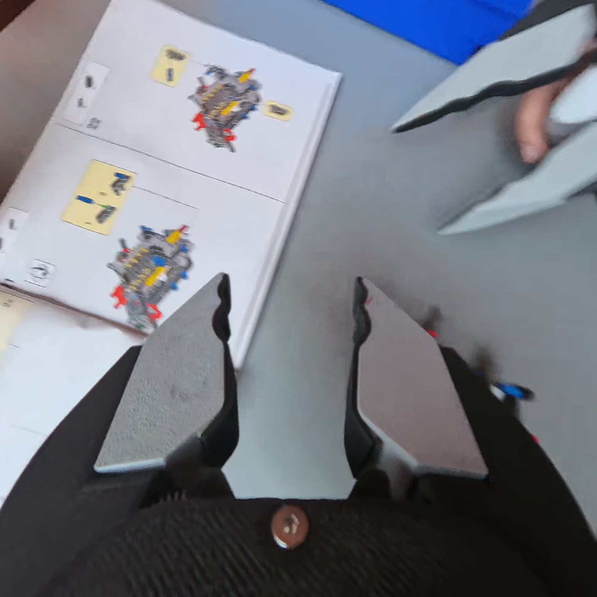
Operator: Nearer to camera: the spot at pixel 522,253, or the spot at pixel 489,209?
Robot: spot at pixel 489,209
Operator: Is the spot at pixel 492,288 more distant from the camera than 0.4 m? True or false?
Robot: False.
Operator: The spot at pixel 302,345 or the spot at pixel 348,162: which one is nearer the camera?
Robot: spot at pixel 302,345
